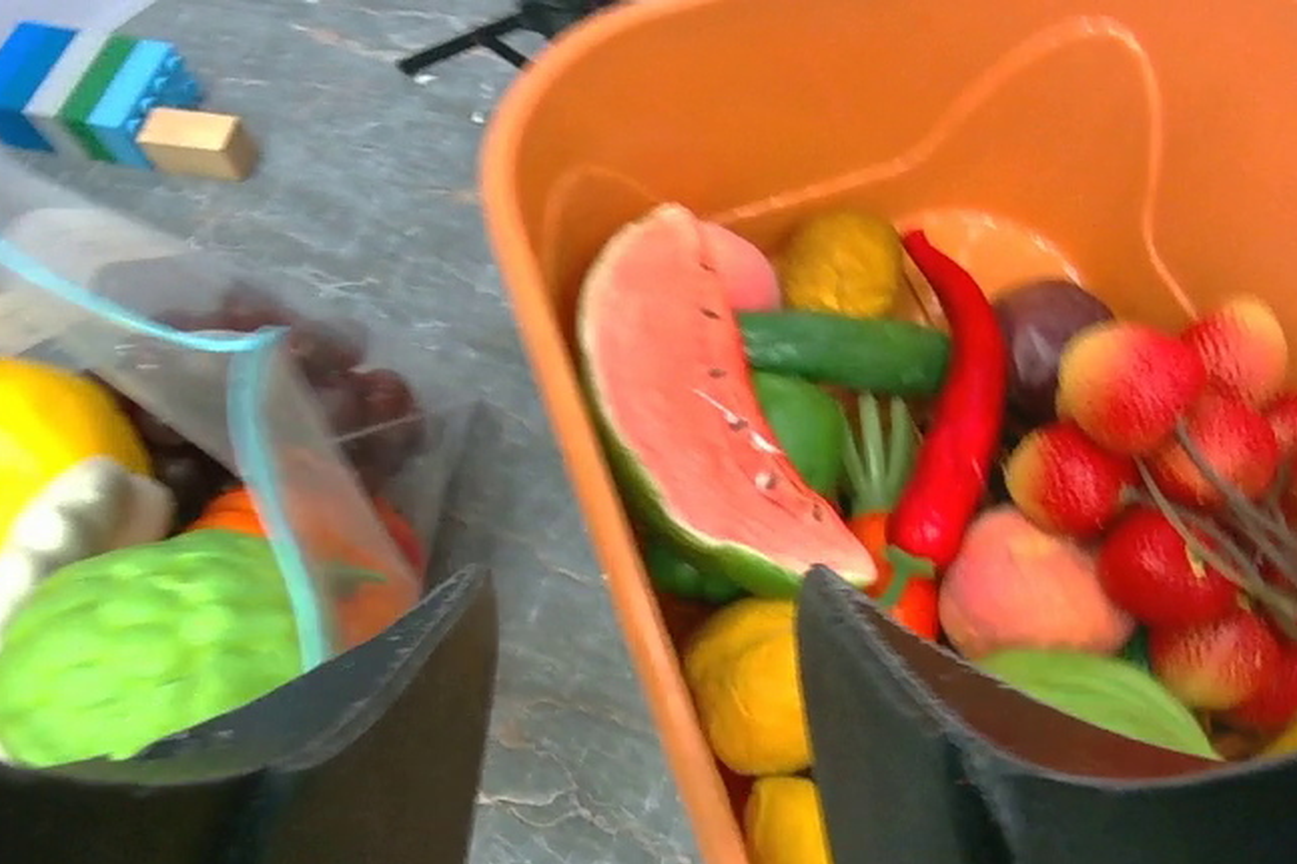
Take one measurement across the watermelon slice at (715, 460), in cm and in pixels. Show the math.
Real span ≈ 13.3 cm
Edges: (605, 245), (783, 593)
Span in the image = √((783 − 605)² + (593 − 245)²) = 391 px
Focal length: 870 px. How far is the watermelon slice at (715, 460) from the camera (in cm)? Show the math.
Depth = focal length × real span / span in the image = 870 × 13.3 / 391 = 29.6 cm
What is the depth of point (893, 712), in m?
0.089
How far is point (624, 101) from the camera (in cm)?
29.7
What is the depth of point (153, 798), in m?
0.047
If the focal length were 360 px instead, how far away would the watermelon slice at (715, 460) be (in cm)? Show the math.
Depth = focal length × real span / span in the image = 360 × 13.3 / 391 = 12.2 cm
